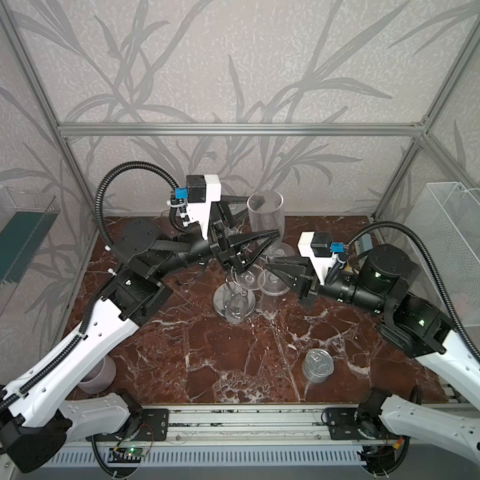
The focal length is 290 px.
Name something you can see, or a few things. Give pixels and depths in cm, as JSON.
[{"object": "aluminium base rail", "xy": [236, 437], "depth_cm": 74.2}, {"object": "aluminium frame crossbar", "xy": [64, 129], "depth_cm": 95.9}, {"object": "green mat in tray", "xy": [15, 246], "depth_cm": 65.4}]
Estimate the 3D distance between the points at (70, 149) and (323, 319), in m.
1.02
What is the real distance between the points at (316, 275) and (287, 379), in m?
0.48
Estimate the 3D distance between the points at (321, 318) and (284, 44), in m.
0.81
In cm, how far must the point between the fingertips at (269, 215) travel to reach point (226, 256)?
9.9
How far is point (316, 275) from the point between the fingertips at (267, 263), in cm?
10.4
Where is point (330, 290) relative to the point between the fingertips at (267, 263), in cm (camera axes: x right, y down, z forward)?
9.8, 4.1, -5.9
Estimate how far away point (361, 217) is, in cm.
124.2
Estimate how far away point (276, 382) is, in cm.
82.3
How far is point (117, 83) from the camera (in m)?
0.88
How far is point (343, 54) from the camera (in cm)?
82.8
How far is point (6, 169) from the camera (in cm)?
77.7
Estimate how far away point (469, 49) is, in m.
0.78
